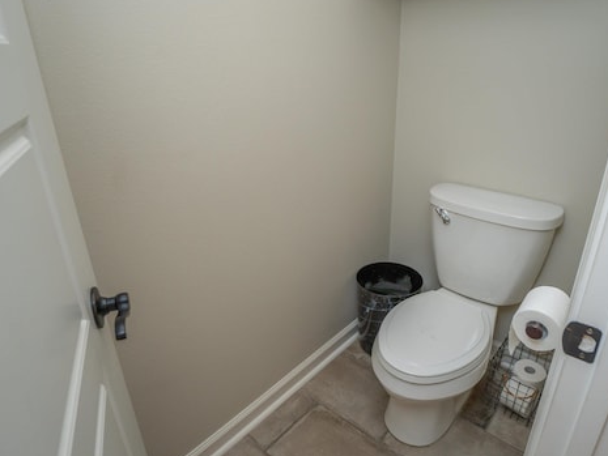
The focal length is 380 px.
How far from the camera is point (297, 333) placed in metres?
1.65

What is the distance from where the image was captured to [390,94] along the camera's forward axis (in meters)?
1.69

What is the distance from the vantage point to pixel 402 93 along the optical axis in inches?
67.2

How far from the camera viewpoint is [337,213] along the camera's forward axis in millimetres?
1636

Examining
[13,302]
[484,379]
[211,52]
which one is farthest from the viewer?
[484,379]

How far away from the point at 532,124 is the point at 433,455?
1313 mm

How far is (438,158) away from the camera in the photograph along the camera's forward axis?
66.3 inches

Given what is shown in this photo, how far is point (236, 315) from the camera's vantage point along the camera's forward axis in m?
1.38

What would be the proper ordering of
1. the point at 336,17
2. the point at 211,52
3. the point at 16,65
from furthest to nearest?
the point at 336,17
the point at 211,52
the point at 16,65

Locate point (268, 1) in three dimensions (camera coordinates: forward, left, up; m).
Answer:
(1.14, 0.10, 0.69)

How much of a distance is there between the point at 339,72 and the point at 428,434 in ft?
4.66

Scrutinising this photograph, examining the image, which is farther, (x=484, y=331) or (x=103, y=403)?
(x=484, y=331)

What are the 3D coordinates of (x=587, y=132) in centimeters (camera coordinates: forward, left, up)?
(127, -102, 34)

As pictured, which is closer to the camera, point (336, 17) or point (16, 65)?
point (16, 65)

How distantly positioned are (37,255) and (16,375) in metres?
0.16

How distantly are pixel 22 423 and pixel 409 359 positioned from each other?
1.12 metres

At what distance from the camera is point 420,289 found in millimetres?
1887

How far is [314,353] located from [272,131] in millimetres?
1047

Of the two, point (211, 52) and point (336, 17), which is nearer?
point (211, 52)

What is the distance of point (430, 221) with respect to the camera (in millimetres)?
1801

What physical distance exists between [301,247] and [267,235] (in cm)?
20

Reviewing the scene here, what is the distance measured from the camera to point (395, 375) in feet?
4.16

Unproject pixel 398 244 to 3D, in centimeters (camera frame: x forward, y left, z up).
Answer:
(199, -51, -9)
